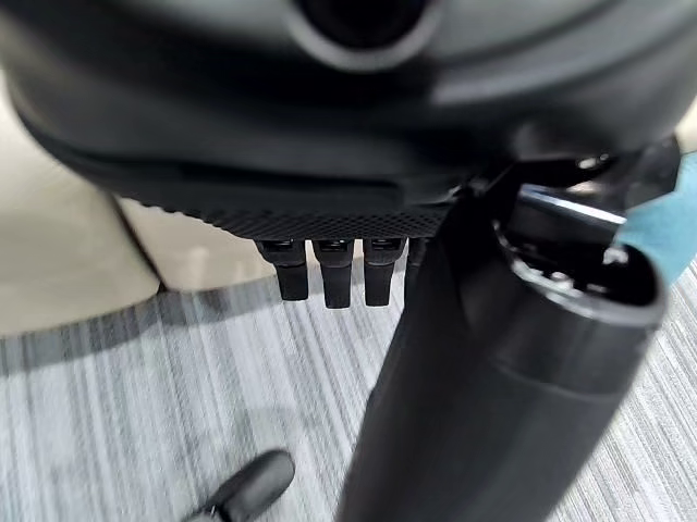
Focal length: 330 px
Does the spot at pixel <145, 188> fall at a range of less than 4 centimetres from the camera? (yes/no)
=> No.
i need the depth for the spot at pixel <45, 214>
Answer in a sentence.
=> The camera is separated from the spot at pixel <45, 214> by 33.5 centimetres.
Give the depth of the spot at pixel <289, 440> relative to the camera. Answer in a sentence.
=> The distance between the lens and the spot at pixel <289, 440> is 59.9 centimetres.
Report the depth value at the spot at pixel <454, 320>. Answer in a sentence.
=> Measured from the camera, the spot at pixel <454, 320> is 6.9 centimetres away.
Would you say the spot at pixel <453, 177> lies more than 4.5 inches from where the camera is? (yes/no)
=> No.
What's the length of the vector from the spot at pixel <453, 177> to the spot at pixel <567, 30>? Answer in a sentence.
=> The spot at pixel <453, 177> and the spot at pixel <567, 30> sit about 2.6 centimetres from each other.
